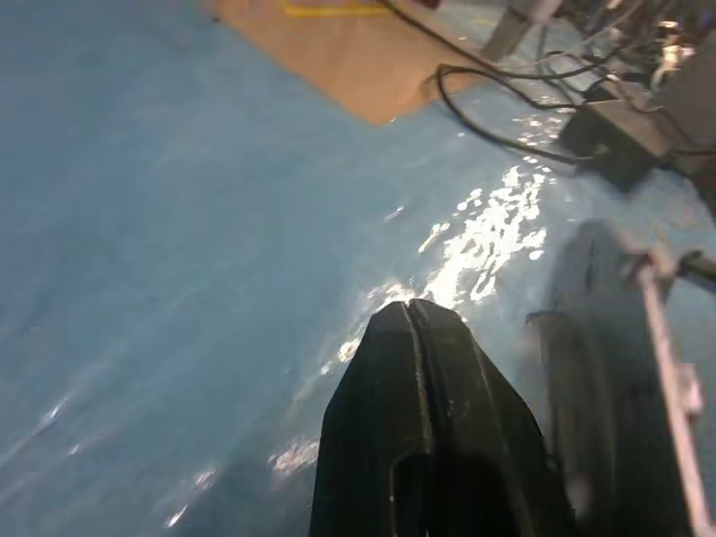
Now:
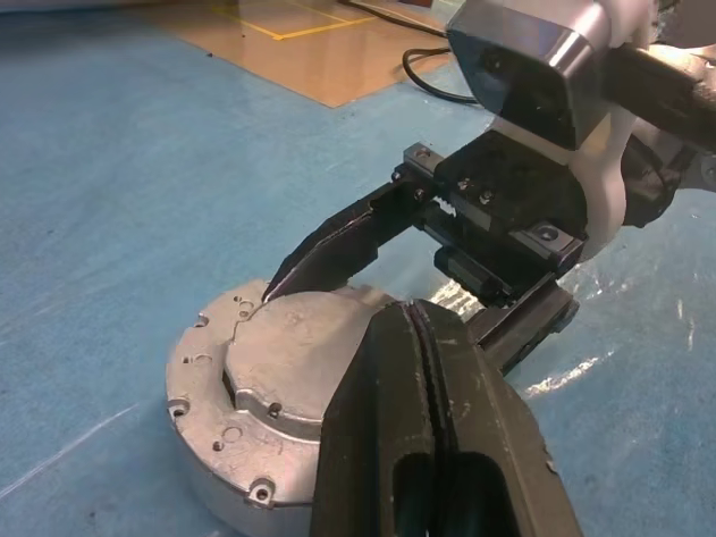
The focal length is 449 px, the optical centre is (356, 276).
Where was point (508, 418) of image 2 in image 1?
on the gripper
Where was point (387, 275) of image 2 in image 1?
hidden
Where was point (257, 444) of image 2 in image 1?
out of view
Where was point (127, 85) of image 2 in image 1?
[111, 40]
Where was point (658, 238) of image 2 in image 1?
[700, 345]
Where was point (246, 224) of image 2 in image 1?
[303, 302]
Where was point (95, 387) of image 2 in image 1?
out of view
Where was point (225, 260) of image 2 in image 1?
[285, 368]
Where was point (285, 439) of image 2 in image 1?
out of view
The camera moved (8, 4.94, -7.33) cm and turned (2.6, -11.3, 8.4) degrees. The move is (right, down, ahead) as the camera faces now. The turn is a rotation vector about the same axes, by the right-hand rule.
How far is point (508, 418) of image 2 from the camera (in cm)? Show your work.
In image 1: it moves with the camera, so can't triangulate
Depth ≈ 6.5 cm
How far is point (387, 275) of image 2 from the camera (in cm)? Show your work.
In image 1: hidden, so can't triangulate
Depth ≈ 24.6 cm
